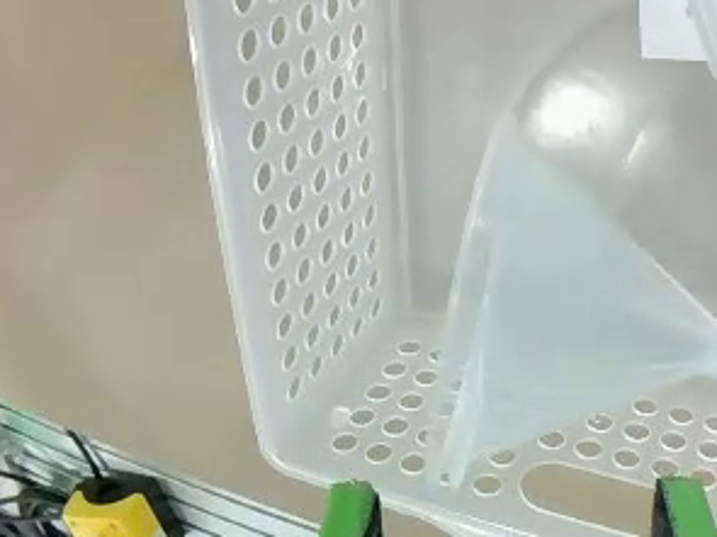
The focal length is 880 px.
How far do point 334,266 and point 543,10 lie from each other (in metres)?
0.099

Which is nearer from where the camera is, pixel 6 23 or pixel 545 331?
pixel 545 331

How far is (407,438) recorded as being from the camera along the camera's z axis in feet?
0.887

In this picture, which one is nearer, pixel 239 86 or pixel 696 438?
pixel 239 86

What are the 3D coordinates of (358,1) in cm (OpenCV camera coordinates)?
(-0.1, -7.8, 24.9)

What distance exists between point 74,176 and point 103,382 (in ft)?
0.402

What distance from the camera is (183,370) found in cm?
40.5

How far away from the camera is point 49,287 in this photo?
1.399 ft

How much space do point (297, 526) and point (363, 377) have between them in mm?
433

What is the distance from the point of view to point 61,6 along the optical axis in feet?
1.074

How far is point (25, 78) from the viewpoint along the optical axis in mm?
359

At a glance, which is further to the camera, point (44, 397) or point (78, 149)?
point (44, 397)

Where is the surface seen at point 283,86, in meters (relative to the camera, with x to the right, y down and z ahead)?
(-0.021, -0.048, 0.231)

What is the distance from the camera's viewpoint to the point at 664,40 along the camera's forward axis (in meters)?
0.225

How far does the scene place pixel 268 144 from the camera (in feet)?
0.766

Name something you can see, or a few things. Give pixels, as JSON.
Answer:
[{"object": "clear funnel", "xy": [586, 319]}]

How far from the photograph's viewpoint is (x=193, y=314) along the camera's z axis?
1.248ft

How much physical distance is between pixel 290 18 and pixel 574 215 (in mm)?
106
